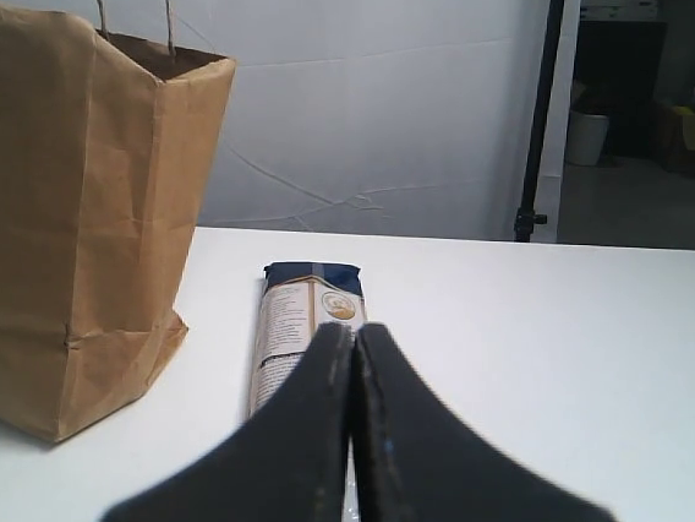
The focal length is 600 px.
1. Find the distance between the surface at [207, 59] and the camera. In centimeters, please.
50.2 centimeters
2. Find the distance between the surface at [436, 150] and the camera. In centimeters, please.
100.7 centimeters
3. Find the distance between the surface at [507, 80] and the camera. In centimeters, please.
95.8 centimeters
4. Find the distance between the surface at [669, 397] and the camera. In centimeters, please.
49.3 centimeters
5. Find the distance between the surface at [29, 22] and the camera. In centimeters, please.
34.1 centimeters
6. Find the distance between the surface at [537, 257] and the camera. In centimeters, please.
71.8 centimeters
